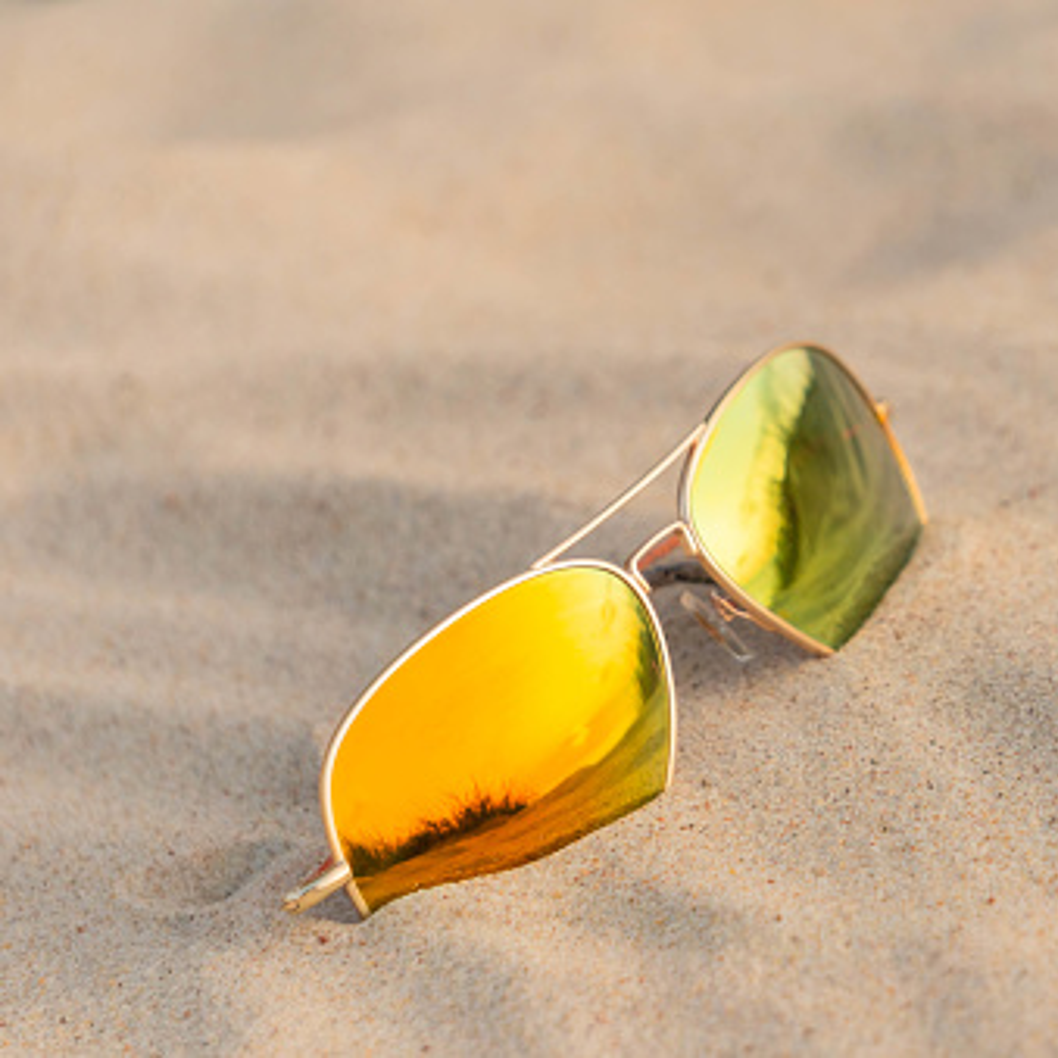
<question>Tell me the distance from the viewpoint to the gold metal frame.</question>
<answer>40.1 centimetres</answer>
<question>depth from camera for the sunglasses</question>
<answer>39.3 centimetres</answer>
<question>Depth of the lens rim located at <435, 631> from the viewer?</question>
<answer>37.2 centimetres</answer>
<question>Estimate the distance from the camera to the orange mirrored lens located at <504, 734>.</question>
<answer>37.8 centimetres</answer>
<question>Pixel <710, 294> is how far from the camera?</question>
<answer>54.1 centimetres</answer>
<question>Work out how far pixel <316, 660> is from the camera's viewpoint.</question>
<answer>44.2 centimetres</answer>
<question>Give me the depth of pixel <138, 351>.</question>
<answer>50.3 centimetres</answer>
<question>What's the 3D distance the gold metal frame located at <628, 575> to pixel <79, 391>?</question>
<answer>16.1 centimetres</answer>
